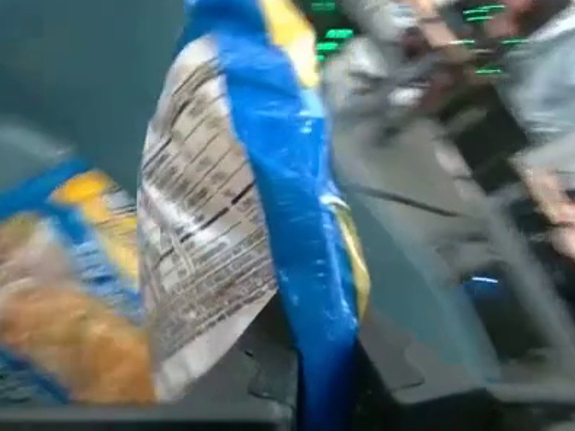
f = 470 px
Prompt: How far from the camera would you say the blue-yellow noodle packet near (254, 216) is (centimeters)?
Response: approx. 8.4 cm

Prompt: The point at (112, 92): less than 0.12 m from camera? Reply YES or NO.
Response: NO

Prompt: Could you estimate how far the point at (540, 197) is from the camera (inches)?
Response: approx. 103.1 in

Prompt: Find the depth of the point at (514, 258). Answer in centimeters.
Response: approx. 256.0 cm

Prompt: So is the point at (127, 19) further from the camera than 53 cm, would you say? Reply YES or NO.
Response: NO

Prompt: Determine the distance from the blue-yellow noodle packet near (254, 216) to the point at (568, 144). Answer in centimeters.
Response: approx. 334.0 cm

